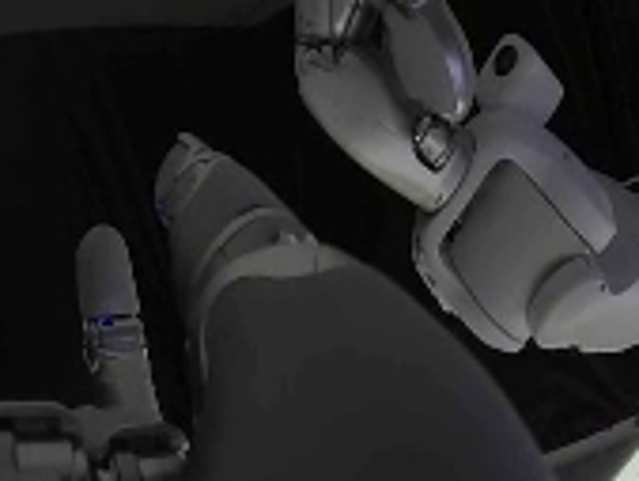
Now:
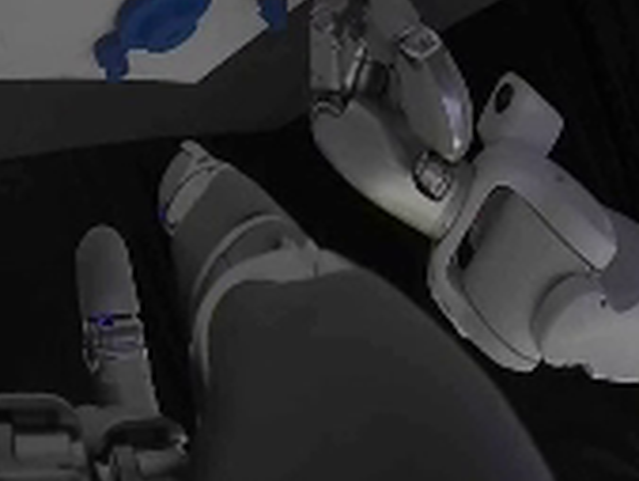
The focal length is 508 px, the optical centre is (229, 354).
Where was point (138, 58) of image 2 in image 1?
out of view
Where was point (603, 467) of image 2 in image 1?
[568, 392]
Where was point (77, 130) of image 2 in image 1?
[39, 8]
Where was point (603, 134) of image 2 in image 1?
[587, 64]
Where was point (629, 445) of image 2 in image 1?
[596, 373]
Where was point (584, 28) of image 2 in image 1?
out of view
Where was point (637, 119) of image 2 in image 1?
[622, 50]
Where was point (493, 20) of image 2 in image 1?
out of view
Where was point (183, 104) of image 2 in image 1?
out of view
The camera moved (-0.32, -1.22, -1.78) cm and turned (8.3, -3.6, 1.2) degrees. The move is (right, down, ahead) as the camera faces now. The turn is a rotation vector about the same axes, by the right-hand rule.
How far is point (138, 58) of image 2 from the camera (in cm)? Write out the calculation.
In image 1: out of view, so can't triangulate
Estimated depth ≈ 35.0 cm
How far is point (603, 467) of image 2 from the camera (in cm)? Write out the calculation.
In image 1: (568, 392)
Lens distortion: too large to triangulate
Estimated depth ≈ 109.0 cm
